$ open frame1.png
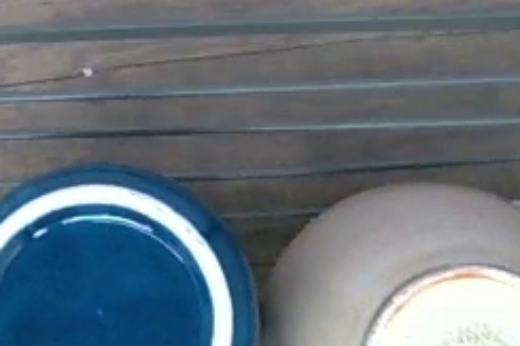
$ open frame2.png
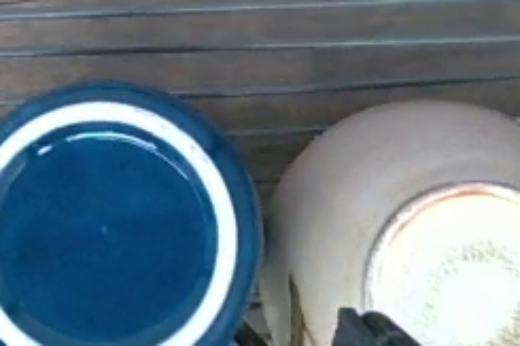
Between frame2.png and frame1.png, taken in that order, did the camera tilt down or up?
Up.
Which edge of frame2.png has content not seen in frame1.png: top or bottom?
Bottom.
